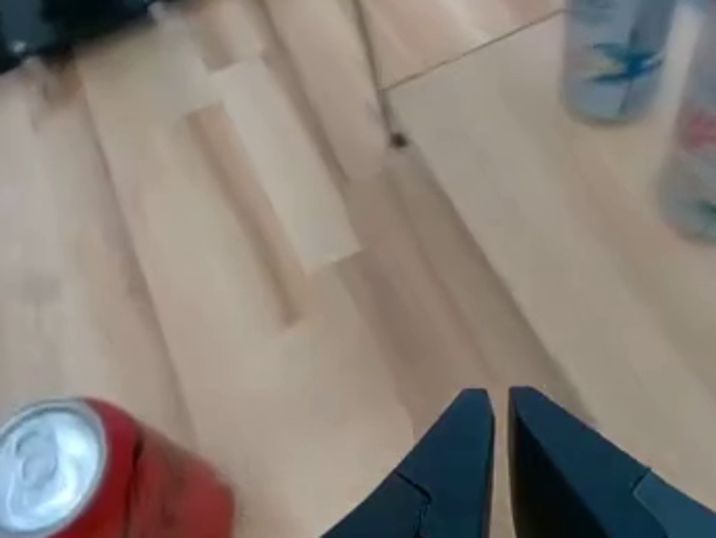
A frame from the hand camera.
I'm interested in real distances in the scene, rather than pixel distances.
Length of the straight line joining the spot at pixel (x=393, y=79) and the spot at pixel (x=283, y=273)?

Approx. 6.7 in

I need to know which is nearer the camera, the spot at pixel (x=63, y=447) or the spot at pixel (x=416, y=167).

The spot at pixel (x=63, y=447)

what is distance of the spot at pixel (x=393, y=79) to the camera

Approx. 19.6 in

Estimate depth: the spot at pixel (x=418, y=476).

Approx. 2.8 in

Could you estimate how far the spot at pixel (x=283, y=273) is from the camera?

Approx. 17.0 in

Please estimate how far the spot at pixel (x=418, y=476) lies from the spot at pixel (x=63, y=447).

Approx. 9.0 in

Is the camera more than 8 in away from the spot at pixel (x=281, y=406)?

Yep

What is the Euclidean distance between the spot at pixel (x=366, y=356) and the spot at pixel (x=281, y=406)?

Approx. 2.2 in

